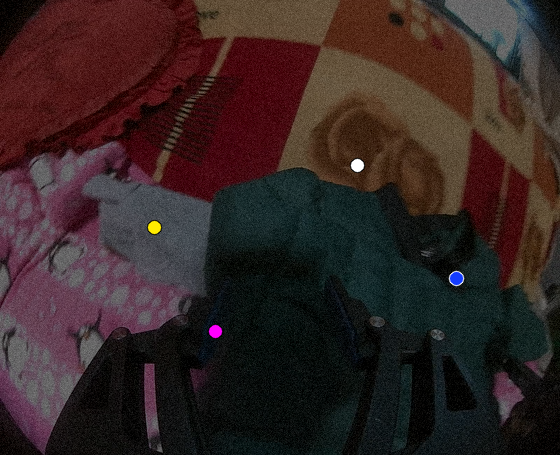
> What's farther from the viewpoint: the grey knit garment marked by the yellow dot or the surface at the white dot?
the surface at the white dot
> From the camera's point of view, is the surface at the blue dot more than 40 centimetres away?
no
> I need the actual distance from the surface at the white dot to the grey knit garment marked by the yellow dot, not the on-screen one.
roughly 21.4 centimetres
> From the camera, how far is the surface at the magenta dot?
roughly 7.9 centimetres
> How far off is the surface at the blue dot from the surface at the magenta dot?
roughly 26.4 centimetres
